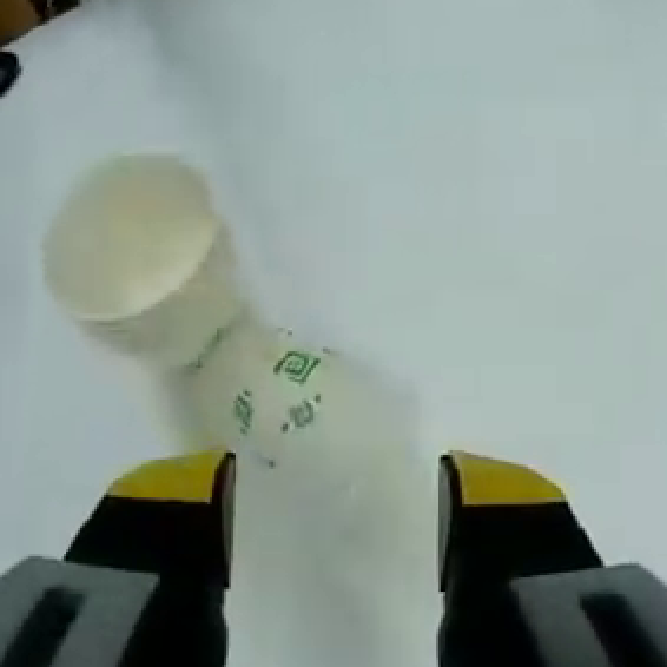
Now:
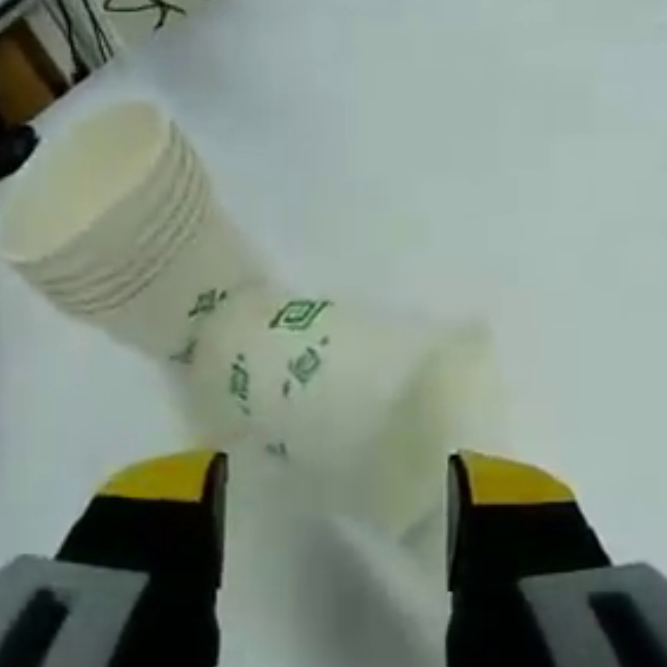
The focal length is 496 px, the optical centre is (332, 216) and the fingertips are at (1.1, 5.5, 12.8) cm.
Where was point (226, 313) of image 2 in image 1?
[231, 349]
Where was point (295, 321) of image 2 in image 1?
[294, 373]
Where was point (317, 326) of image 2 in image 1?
[312, 381]
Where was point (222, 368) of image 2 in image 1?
[227, 396]
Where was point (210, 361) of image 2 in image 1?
[214, 386]
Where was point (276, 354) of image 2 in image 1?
[278, 399]
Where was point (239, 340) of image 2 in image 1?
[245, 377]
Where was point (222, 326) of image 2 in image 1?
[228, 360]
